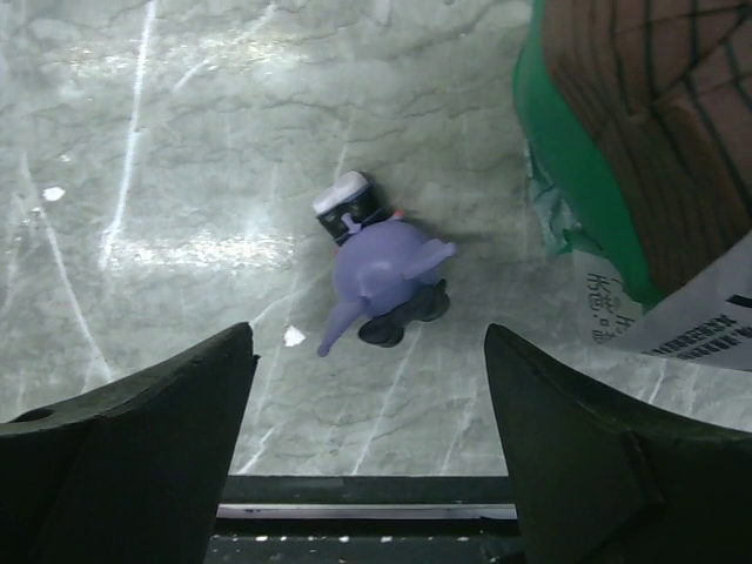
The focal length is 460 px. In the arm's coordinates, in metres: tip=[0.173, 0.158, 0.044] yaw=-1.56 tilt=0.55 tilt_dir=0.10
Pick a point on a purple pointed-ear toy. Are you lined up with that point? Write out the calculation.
Purple pointed-ear toy: pixel (384, 276)
Where the gripper would land: (368, 337)
Error right in the picture ≈ 0.005 m
Error up in the picture ≈ 0.021 m
Picture right, in the arm's axes = (cos(yaw), sin(yaw)) = (cos(-1.56), sin(-1.56)) = (0.011, -1.000)
Picture up, in the arm's axes = (-sin(yaw), cos(yaw)) = (1.000, 0.011)
Move = error right * picture right + error up * picture up = 0.005 * (0.011, -1.000) + 0.021 * (1.000, 0.011) = (0.021, -0.005) m
Goal = tip + move = (0.173, 0.158) + (0.021, -0.005) = (0.194, 0.153) m
Distance to move = sqrt(0.021^2 + (-0.005)^2) = 0.022 m
Lined up (within 0.02 m)? 0.022 >= 0.02, so no
